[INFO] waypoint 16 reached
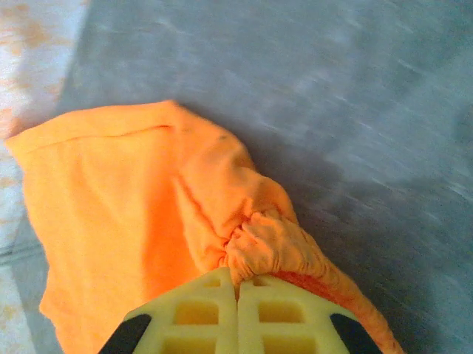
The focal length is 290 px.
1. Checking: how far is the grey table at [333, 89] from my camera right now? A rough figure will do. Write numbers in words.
thirteen centimetres
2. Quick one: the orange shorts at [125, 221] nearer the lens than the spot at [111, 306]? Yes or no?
yes
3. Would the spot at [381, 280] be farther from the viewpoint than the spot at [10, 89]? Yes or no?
no
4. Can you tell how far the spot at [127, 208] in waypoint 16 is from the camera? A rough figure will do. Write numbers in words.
twenty-three centimetres
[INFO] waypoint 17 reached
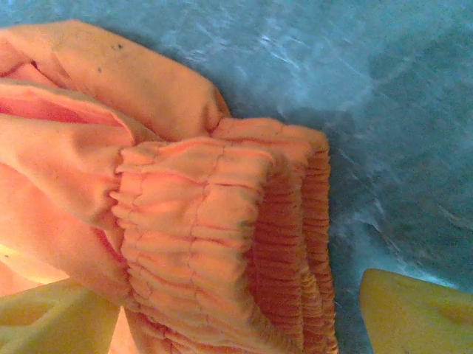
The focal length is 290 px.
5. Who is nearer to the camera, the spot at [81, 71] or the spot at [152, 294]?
the spot at [152, 294]
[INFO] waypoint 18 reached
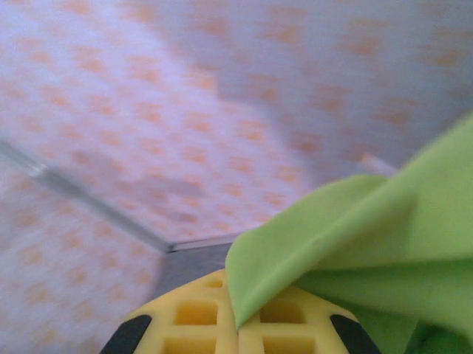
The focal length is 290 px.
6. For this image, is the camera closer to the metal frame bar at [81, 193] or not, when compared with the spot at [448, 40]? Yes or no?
no
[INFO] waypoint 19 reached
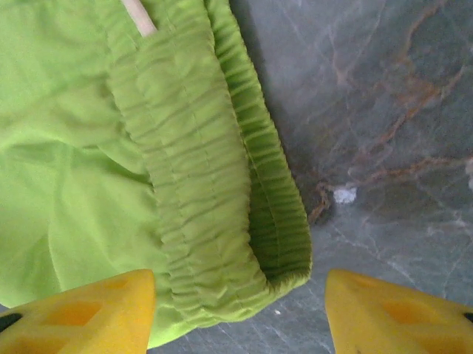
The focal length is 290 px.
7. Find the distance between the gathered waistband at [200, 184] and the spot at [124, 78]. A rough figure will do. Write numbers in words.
five centimetres
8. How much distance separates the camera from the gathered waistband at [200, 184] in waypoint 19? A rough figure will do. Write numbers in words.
ten centimetres
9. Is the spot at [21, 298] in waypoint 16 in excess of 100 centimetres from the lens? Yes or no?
no
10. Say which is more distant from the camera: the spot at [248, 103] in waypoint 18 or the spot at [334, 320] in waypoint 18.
the spot at [248, 103] in waypoint 18
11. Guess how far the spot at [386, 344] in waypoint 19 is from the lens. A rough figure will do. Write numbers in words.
six centimetres
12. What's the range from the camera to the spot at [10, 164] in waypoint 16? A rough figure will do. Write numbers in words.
forty-four centimetres
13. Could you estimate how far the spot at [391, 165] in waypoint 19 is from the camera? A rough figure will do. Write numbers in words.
ten centimetres
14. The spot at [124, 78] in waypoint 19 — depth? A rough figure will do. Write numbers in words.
eleven centimetres
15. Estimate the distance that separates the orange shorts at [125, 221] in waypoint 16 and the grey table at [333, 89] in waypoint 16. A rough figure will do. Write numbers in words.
nineteen centimetres
